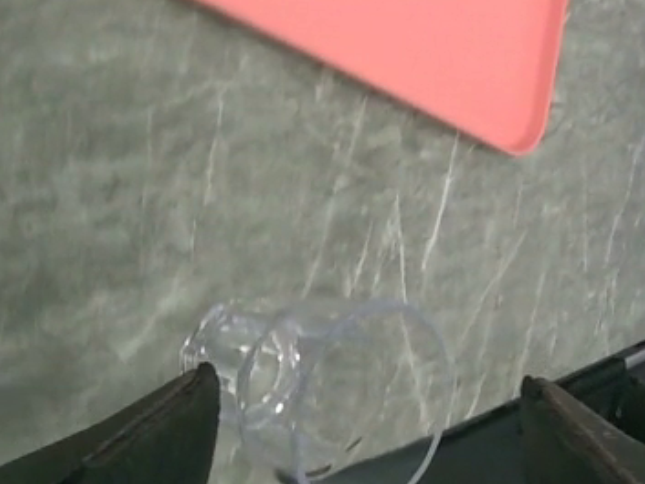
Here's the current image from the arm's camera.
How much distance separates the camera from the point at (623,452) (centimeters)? The depth is 9.4cm.
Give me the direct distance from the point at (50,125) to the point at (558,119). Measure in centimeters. It's about 34.8cm.
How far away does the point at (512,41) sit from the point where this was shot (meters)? 0.447m or so.
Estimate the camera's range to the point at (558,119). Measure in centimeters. About 49.5cm from the camera.
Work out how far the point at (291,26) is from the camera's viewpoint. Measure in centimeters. The point at (291,26) sits about 33.5cm away.
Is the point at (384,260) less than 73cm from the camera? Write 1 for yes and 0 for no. 1
